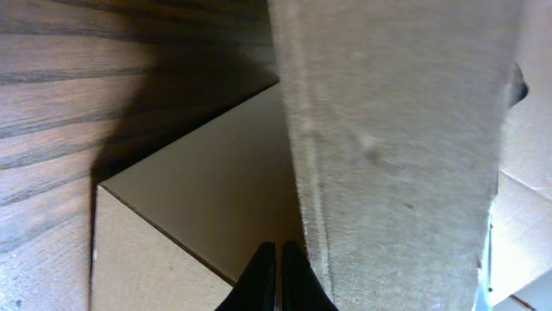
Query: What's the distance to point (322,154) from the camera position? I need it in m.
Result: 0.081 meters
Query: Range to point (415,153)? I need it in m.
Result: 0.078 meters
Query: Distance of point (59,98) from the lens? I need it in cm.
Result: 7.8 centimeters
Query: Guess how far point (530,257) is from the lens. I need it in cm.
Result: 79.2 centimeters
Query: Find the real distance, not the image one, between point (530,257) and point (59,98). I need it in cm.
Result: 110.4 centimeters
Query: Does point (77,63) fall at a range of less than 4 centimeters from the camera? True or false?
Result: false
